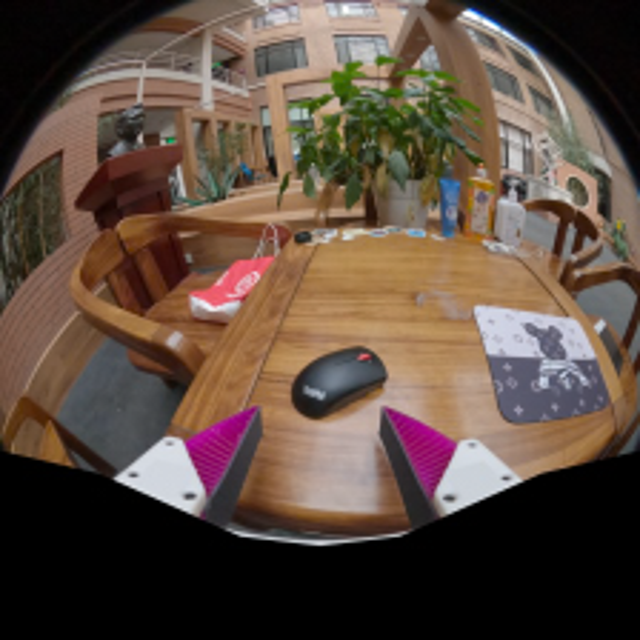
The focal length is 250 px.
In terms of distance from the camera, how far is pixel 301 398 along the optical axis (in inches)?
8.81

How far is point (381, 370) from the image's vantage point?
0.241 meters

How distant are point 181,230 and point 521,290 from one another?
1116 millimetres

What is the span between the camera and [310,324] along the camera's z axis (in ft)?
1.115

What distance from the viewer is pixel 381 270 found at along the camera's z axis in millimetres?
448

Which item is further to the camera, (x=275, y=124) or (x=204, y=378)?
(x=275, y=124)

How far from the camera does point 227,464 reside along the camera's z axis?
9.1 centimetres

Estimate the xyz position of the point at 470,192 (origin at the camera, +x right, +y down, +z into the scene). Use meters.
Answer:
(0.391, -0.331, 0.503)

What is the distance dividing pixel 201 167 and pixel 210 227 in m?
5.469

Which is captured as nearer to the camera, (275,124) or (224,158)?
(275,124)

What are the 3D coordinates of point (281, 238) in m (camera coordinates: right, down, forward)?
(-0.134, -0.277, 0.820)

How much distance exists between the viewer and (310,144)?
3.240 ft

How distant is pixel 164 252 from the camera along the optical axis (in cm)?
135.9

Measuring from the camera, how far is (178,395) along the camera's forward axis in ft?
3.079

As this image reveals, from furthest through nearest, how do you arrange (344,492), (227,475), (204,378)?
1. (204,378)
2. (344,492)
3. (227,475)

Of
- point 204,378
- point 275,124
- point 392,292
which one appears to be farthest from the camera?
point 275,124

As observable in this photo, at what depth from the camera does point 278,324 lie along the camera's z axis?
34.3cm

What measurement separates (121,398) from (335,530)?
51.41 inches

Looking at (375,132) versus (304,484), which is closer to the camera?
(304,484)

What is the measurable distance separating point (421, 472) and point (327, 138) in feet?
4.424

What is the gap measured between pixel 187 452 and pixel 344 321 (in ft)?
0.891

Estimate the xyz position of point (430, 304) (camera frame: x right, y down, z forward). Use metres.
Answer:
(0.164, -0.023, 0.351)

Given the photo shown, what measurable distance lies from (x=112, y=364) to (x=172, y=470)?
5.389ft
